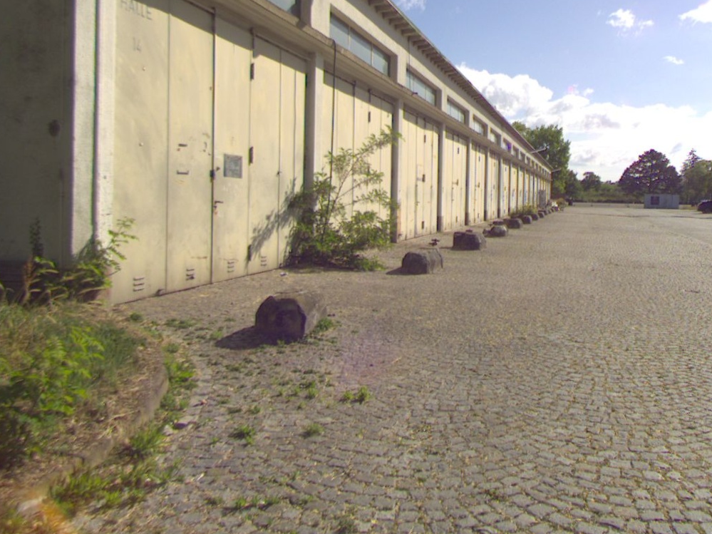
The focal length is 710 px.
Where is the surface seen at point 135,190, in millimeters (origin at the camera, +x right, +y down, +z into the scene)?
(-2458, -843, 8258)

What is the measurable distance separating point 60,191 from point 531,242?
613 inches

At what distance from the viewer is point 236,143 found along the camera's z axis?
1042 cm

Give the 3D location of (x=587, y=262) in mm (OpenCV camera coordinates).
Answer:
(5073, -86, 15079)

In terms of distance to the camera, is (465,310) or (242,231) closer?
(465,310)

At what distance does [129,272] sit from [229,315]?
1.51 metres

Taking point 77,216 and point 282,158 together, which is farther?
point 282,158

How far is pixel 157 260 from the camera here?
28.5 ft

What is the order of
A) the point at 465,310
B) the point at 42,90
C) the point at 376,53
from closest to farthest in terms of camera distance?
the point at 42,90
the point at 465,310
the point at 376,53

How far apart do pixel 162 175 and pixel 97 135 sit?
1365 millimetres

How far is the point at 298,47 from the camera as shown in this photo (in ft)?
40.6

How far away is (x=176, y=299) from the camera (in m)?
8.67

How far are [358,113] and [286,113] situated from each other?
392cm

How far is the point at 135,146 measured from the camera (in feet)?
26.9

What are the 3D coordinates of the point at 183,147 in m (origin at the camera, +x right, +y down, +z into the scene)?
(-2.13, -1.44, 9.07)

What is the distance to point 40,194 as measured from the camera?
23.7 feet

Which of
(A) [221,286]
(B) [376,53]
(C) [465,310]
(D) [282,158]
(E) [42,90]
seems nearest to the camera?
(E) [42,90]

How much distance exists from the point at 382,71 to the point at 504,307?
1121 cm

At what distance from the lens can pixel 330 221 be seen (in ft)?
43.5

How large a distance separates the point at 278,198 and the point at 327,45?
3.09 metres

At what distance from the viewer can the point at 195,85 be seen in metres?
9.27

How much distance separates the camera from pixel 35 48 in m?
7.13

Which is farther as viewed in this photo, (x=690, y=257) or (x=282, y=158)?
(x=690, y=257)
